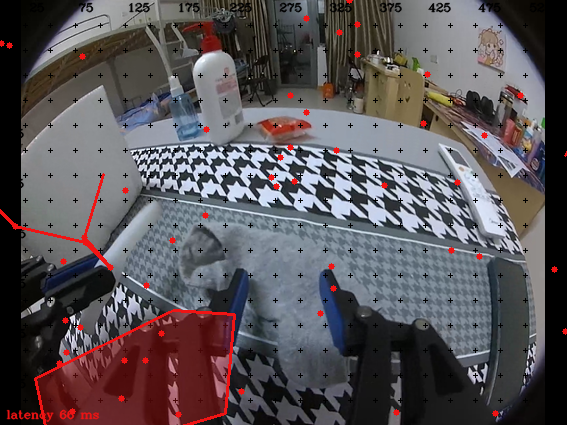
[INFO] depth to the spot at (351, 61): 198.7 centimetres
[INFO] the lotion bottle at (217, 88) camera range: 21.7 centimetres
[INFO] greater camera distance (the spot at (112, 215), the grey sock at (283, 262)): the spot at (112, 215)
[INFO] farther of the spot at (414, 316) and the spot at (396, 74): the spot at (396, 74)
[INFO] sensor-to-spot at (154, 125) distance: 43.8 centimetres
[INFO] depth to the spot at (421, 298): 12.1 centimetres
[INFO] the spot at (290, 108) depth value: 36.6 centimetres
